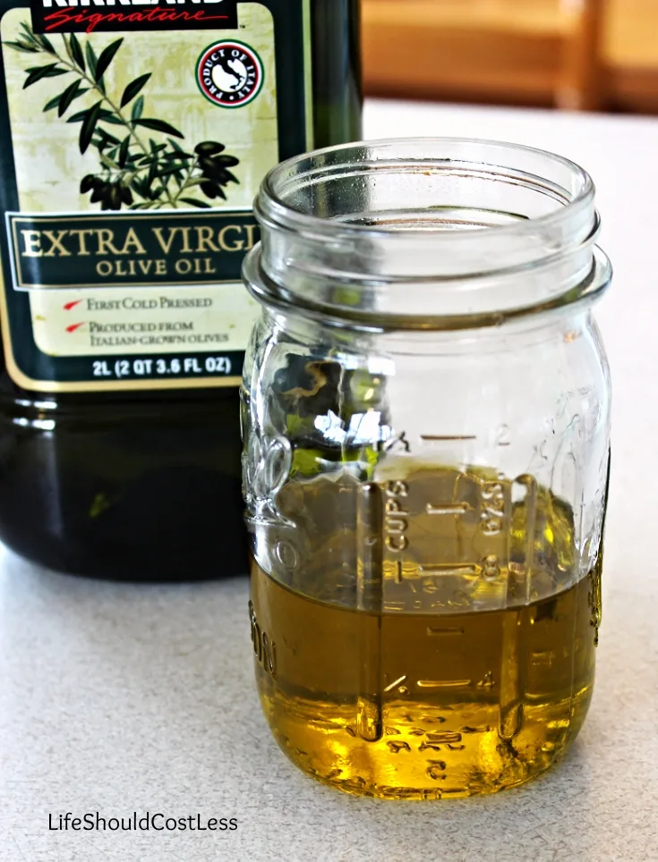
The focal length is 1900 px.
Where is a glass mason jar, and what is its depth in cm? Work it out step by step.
Position in the image: (425, 461)
Opposite edges: (425, 797), (430, 139)
Size in pixels = √((430 - 425)² + (797 - 139)²) = 658 px
Physical size ≈ 13.7 cm
Depth = focal length · physical size / size in pixels = 1900 · 13.7 / 658 = 39.6 cm
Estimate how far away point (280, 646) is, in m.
0.40
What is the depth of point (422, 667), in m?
0.39
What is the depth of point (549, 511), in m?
0.41
